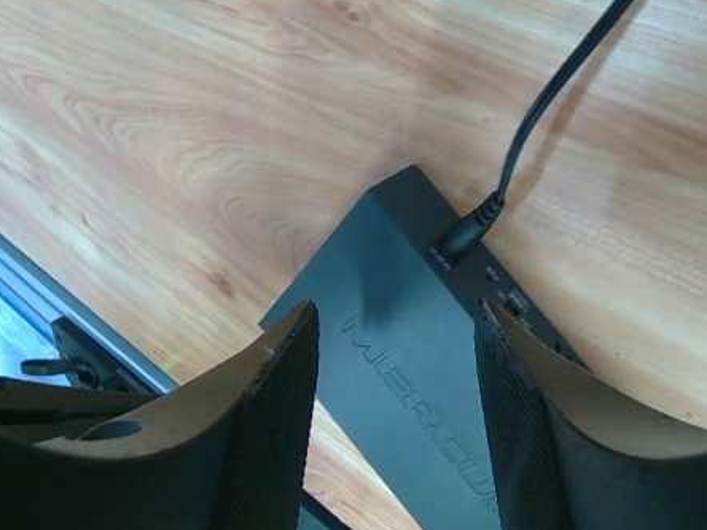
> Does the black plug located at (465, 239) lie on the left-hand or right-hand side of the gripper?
right
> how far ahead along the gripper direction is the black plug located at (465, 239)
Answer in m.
about 0.032 m
